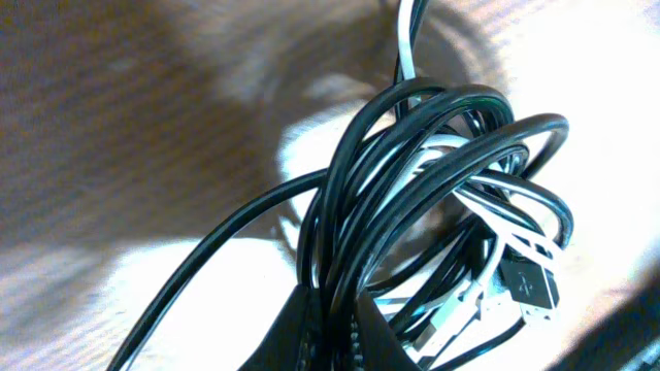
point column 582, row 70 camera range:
141 mm
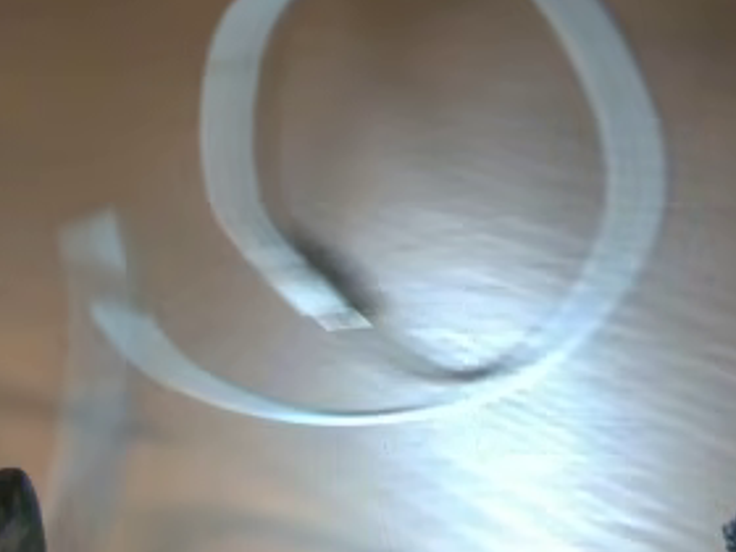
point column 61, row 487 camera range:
293 mm
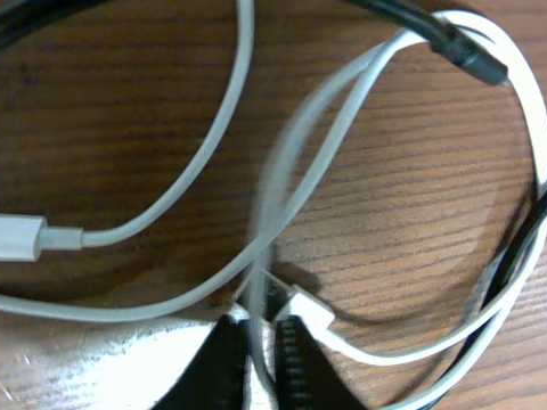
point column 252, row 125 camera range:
89 mm
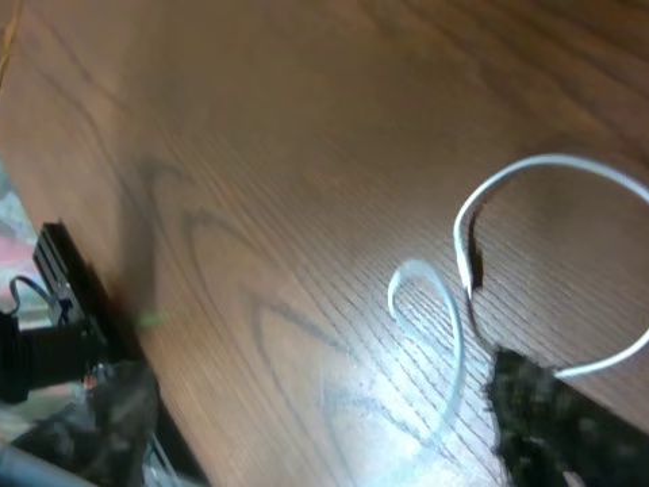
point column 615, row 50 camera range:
212 mm
